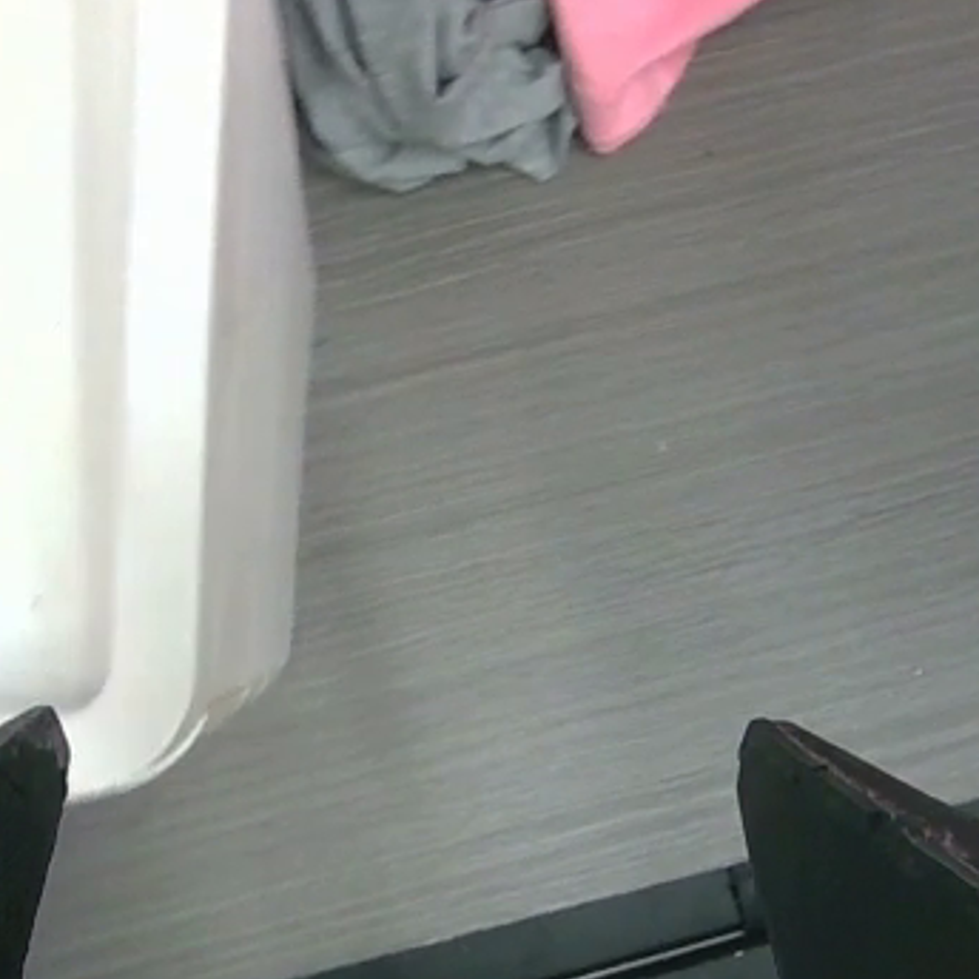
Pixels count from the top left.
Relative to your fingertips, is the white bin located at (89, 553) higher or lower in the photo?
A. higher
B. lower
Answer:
A
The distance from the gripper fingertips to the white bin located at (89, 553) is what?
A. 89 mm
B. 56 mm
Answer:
A
